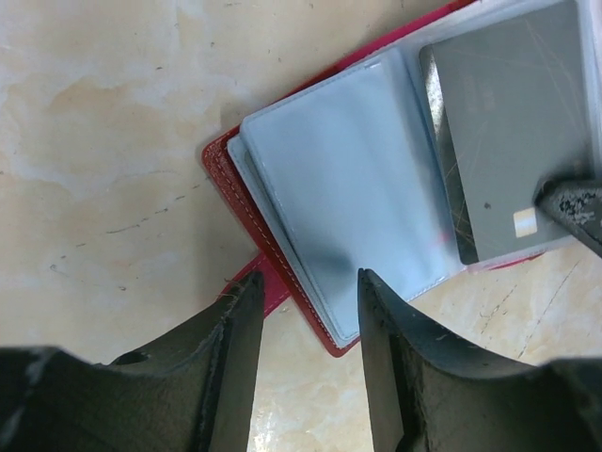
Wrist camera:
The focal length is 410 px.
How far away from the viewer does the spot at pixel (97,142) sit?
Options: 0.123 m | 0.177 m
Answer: 0.123 m
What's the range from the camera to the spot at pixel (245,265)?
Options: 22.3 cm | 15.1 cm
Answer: 15.1 cm
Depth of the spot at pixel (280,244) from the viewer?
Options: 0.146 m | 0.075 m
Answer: 0.146 m
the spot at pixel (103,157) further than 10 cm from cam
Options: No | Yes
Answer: Yes
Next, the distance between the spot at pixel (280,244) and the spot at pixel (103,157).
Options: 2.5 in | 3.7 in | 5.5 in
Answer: 2.5 in
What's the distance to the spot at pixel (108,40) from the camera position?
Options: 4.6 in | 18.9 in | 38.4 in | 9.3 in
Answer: 4.6 in
